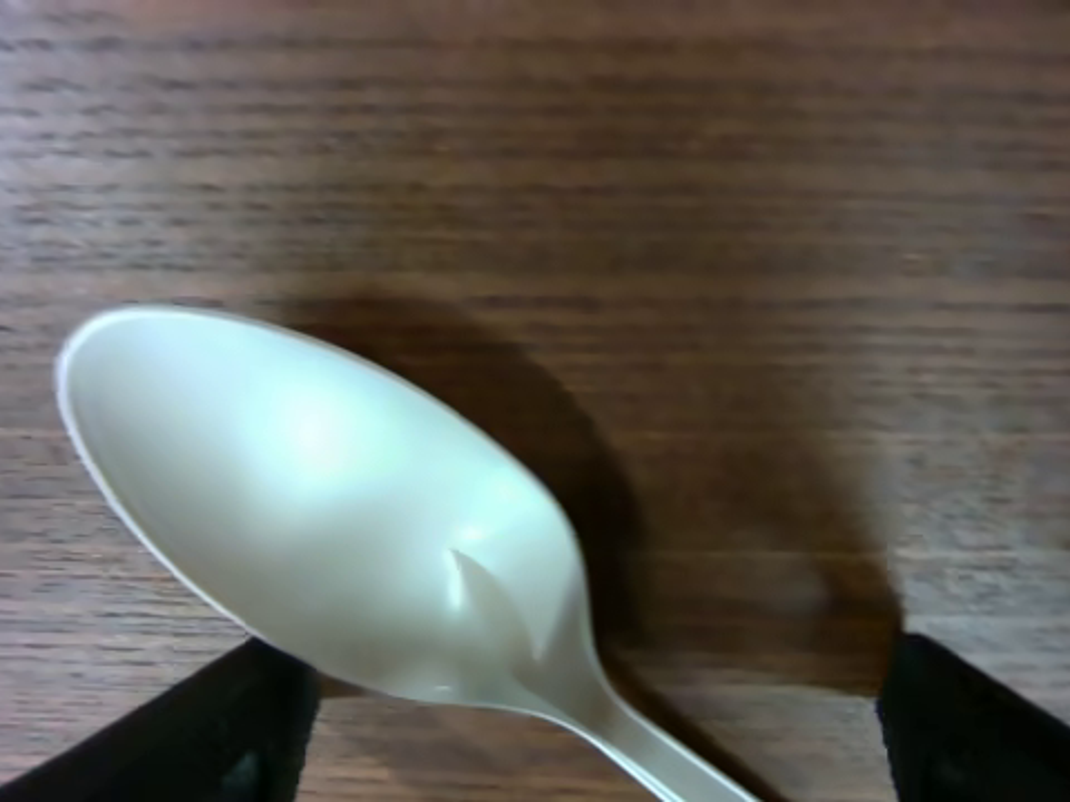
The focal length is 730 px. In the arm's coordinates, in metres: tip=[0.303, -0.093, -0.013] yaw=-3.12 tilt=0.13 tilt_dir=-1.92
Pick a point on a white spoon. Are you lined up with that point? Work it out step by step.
White spoon: at (313, 524)
Where the gripper would land: (593, 664)
Error right in the picture ≈ -0.034 m
Error up in the picture ≈ 0.022 m
Picture right, in the arm's axes = (cos(yaw), sin(yaw)) = (cos(-3.12), sin(-3.12)) = (-1.000, -0.022)
Picture up, in the arm's axes = (-sin(yaw), cos(yaw)) = (0.022, -1.000)
Move = error right × picture right + error up × picture up = -0.034 × (-1.000, -0.022) + 0.022 × (0.022, -1.000) = (0.034, -0.021) m
Goal = tip + move = (0.303, -0.093) + (0.034, -0.021) = (0.337, -0.114) m
Distance to move = √(0.034² + (-0.021)²) = 0.040 m
Lined up (within 0.02 m)? 0.040 ≥ 0.02, so no
